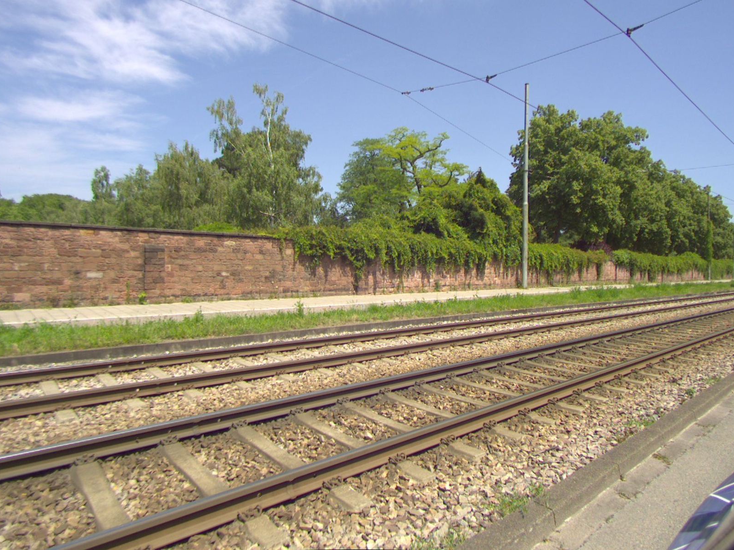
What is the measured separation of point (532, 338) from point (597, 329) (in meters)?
2.57

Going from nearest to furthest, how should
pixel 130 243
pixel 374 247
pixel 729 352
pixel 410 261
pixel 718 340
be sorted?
pixel 729 352, pixel 718 340, pixel 130 243, pixel 374 247, pixel 410 261

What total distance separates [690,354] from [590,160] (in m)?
35.5

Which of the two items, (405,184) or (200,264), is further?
(405,184)

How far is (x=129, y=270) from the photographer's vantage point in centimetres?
1265

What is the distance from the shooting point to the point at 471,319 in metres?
13.1

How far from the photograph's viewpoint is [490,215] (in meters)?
24.6

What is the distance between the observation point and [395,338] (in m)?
9.90

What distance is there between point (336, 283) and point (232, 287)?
4.21 metres

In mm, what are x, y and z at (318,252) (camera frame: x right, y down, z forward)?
(-1763, -785, 16585)

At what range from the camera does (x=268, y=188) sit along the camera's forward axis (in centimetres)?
3095

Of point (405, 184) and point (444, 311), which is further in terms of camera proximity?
point (405, 184)

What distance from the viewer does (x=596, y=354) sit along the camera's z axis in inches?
332

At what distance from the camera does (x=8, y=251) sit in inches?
427

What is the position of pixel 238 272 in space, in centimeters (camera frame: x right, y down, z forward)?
(-418, -8, 1477)

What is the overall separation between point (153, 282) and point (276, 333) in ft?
19.5

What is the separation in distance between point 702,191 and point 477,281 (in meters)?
68.2

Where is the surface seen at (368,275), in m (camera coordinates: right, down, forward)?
(0.06, 0.01, 18.41)

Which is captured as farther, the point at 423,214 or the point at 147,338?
the point at 423,214

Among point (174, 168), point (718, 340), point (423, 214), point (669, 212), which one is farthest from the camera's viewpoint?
point (669, 212)

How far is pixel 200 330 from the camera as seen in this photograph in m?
8.29

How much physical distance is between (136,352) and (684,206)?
62.6m

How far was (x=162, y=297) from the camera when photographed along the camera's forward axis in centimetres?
1316
